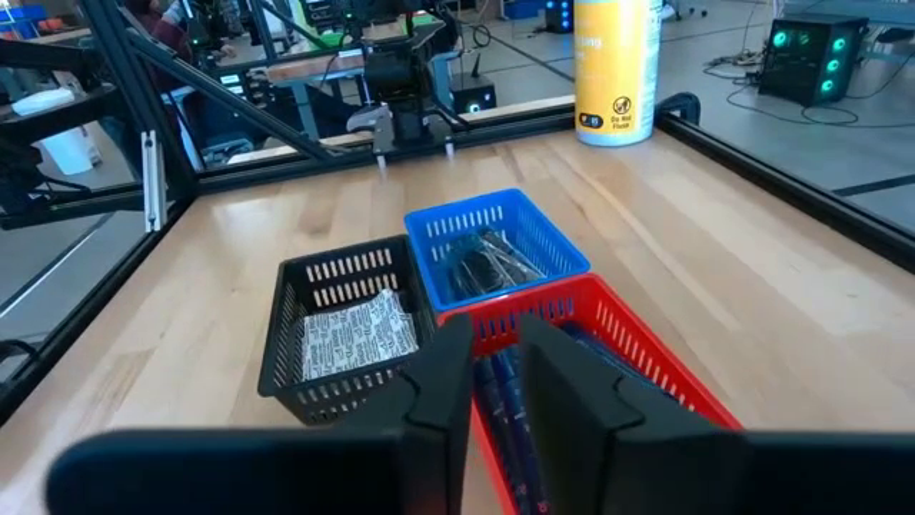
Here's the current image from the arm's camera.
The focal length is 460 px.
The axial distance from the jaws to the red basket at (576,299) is 7.5 inches.
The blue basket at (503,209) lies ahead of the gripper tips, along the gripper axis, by 13.2 inches.
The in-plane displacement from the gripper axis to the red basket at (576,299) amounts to 2.9 inches right and 3.3 inches down.
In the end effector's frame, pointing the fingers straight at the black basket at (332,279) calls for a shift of 4.7 inches left and 4.2 inches down.
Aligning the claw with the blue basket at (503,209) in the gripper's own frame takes 1.4 inches right and 2.3 inches down.
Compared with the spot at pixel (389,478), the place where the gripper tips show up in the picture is higher.
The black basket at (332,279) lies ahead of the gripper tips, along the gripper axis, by 10.9 inches.
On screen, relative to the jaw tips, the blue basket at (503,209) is higher.
